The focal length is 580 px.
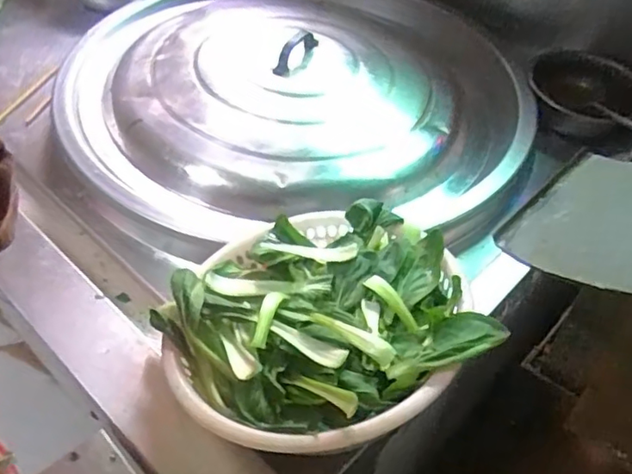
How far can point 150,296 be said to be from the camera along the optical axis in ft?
2.47

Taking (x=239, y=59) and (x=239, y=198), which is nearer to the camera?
(x=239, y=198)

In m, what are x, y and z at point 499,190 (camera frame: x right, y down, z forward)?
(0.280, -0.070, 0.881)

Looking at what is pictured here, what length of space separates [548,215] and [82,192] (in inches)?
24.88

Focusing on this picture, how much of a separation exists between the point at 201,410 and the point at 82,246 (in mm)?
394

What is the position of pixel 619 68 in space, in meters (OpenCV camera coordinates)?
(0.553, -0.307, 1.053)

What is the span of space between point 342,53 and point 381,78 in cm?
8.0

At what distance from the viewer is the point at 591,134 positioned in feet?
3.17

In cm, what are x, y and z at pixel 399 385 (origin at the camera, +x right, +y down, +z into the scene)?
(7.3, 13.1, 51.0)

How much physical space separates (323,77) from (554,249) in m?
0.61

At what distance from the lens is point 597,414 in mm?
593

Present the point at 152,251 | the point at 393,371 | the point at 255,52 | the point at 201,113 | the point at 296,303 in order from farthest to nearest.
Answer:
the point at 255,52
the point at 201,113
the point at 152,251
the point at 296,303
the point at 393,371

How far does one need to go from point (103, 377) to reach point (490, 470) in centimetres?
63.3

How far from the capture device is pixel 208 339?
56.4 cm

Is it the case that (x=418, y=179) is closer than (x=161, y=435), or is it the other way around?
(x=161, y=435)

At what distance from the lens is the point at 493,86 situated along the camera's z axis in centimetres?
101.6

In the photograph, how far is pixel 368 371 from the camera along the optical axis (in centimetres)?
51.1

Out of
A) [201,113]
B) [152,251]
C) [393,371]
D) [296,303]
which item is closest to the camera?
[393,371]

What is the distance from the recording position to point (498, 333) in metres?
0.53

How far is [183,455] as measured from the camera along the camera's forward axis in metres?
0.55

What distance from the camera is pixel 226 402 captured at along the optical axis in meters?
0.54

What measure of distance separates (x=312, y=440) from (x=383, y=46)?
79.6cm

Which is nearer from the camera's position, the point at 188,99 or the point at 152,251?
the point at 152,251
